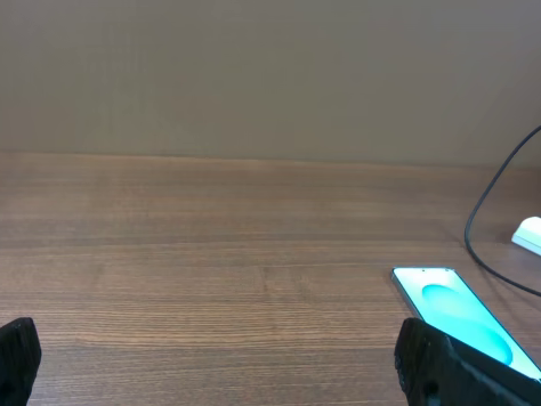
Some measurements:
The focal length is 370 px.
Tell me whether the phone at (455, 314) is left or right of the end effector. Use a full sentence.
The lateral correction needed for the phone at (455, 314) is to the right.
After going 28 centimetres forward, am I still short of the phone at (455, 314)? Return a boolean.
false
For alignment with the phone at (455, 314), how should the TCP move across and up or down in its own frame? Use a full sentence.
To line the gripper up with the phone at (455, 314) in its own frame, it should move 21.6 centimetres to the right and 16.6 centimetres down.
